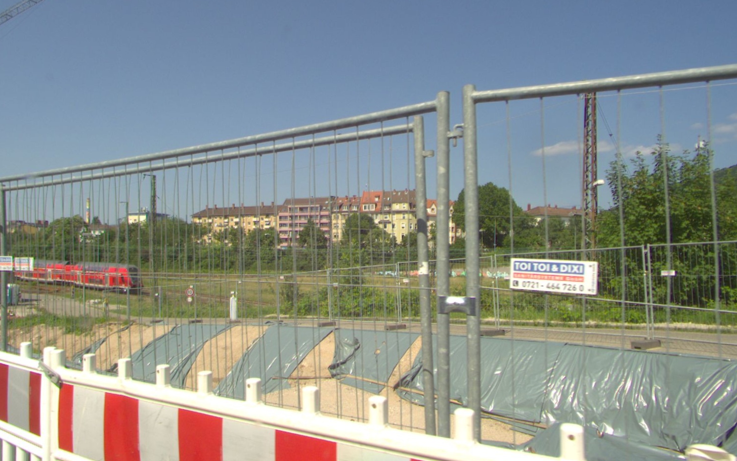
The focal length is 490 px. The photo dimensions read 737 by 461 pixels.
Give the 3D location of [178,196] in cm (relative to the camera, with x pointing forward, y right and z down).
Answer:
(223, -90, -16)

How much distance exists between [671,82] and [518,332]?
13110mm

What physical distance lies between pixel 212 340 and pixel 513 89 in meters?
20.1

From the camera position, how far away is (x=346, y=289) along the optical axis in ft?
81.1

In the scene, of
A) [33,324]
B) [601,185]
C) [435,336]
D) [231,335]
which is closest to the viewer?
[435,336]

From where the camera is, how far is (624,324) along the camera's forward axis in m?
14.6

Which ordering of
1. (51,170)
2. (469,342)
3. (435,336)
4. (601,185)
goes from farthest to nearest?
(601,185) → (435,336) → (469,342) → (51,170)

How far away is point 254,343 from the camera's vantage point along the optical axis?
17.5m

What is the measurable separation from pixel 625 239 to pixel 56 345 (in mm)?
25942

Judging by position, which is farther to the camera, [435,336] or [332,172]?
[435,336]

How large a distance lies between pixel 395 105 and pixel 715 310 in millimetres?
15776

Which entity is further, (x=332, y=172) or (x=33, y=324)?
(x=33, y=324)

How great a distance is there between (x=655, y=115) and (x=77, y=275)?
2.79 m

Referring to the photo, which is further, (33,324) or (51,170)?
(33,324)

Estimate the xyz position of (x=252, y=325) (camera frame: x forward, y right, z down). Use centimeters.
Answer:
(1927, -473, 372)

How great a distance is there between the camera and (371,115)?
1.76 m

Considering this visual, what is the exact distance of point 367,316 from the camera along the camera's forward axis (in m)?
22.4

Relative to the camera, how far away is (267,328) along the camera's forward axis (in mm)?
18289

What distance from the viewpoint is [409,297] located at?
21.1 metres

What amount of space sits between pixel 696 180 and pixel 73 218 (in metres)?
16.9

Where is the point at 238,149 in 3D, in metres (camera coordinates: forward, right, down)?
(2.01, -0.55, -0.33)

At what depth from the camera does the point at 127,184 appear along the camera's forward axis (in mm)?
2455

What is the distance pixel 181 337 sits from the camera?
69.8ft
